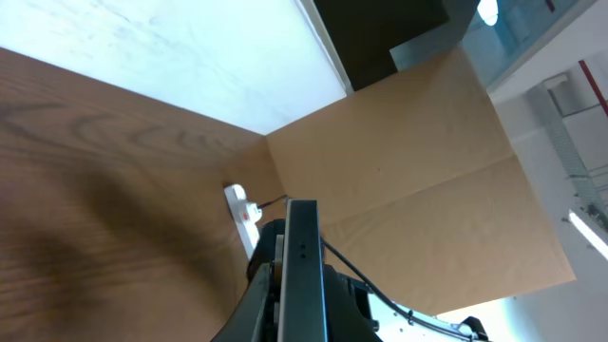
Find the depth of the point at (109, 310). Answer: about 39.4 cm
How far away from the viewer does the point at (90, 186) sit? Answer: about 43.9 cm
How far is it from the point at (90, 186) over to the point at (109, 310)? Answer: about 17.3 cm
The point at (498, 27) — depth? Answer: about 262.6 cm
